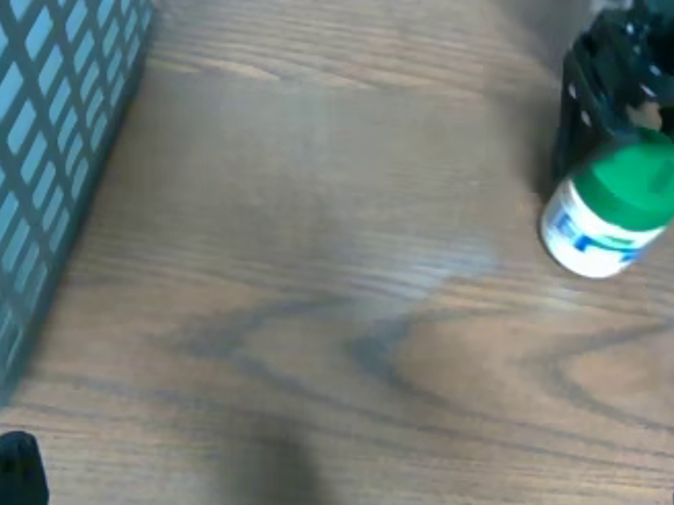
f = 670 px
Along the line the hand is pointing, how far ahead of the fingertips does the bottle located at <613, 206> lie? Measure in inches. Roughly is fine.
11 in
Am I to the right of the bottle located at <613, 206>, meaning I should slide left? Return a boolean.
False
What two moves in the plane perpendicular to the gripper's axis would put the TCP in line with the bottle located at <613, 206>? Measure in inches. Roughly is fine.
Right: 6 in, down: 3 in
